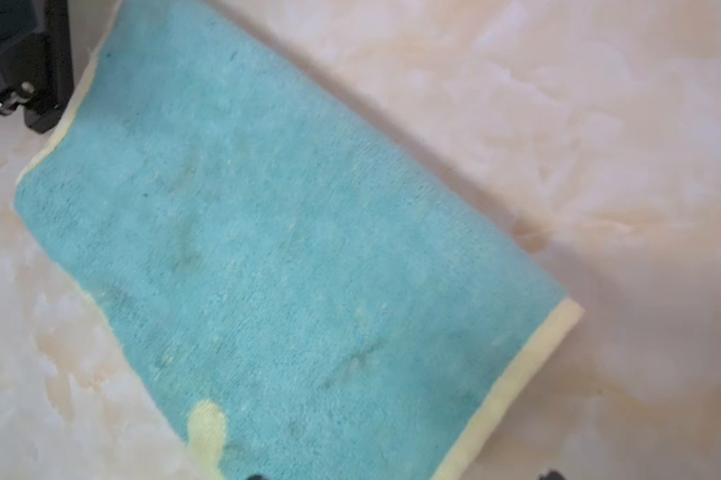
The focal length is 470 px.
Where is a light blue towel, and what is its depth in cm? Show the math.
Location: (334, 324)
Endpoints: (161, 409), (380, 134)
Size in pixels = sqrt((380 - 161)**2 + (409 - 134)**2) = 352 px
Actual size ~ 14.0 cm
Distance = focal length * actual size / size in pixels = 470 * 14.0 / 352 = 18.7 cm
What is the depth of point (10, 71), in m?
0.25
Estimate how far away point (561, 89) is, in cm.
17.5
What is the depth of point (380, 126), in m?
0.20
